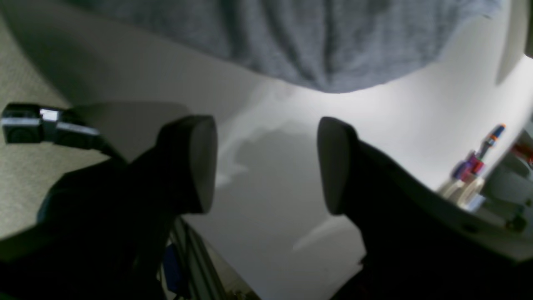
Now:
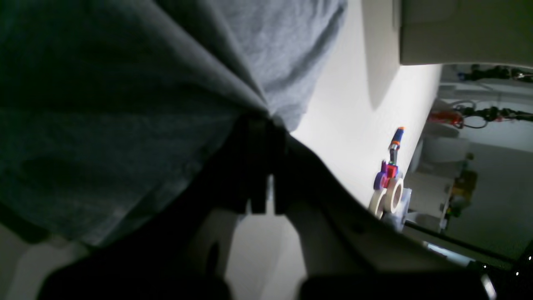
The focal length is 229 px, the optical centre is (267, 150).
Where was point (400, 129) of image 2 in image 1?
[502, 126]
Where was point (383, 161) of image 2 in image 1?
[473, 152]
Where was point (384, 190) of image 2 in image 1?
[459, 182]
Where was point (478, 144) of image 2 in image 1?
out of view
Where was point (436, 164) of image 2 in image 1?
[495, 199]
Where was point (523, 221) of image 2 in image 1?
out of view
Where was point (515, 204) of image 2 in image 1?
out of view
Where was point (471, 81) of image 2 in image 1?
out of view
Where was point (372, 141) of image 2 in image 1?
[478, 122]
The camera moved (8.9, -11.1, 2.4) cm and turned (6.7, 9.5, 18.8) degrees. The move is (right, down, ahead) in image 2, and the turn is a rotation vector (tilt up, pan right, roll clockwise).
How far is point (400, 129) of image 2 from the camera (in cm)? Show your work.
In image 1: (502, 126)
Lens distortion: small
With the camera's turn undone = (502, 126) rotated by (-6.7, -9.5, -18.8) degrees = (419, 96)
Disparity in y = 96 − 129 = -33 px
Pixels from centre = 96 − 150 = -54 px
Depth = (focal length × move down − pixels from centre × move ahead) / disparity = (229 × (-11.1) − (-54) × 2.4) / (-33) = (-2541.9 − (-129.6)) / (-33) = -2412.3 / (-33) = 73.1 cm
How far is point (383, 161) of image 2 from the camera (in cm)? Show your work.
In image 1: (473, 152)
Lens distortion: small
With the camera's turn undone = (473, 152) rotated by (-6.7, -9.5, -18.8) degrees = (407, 124)
Disparity in y = 124 − 161 = -37 px
Pixels from centre = 124 − 150 = -26 px
Depth = (focal length × move down − pixels from centre × move ahead) / disparity = (229 × (-11.1) − (-26) × 2.4) / (-37) = (-2541.9 − (-62.4)) / (-37) = -2479.5 / (-37) = 67.0 cm
